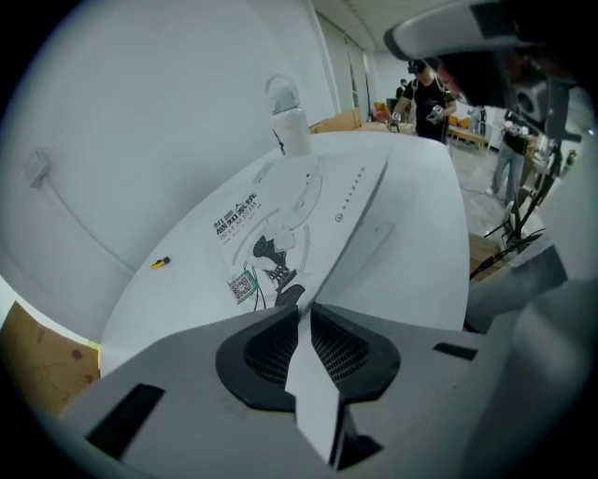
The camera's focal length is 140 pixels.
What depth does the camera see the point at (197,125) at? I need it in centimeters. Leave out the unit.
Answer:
36.8
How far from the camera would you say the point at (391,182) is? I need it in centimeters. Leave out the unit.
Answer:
21.4
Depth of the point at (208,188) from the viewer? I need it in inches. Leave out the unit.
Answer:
19.4
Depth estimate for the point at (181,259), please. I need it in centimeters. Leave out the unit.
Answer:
22.1
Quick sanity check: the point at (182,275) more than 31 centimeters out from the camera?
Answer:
no
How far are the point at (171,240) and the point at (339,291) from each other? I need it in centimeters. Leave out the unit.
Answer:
40.6
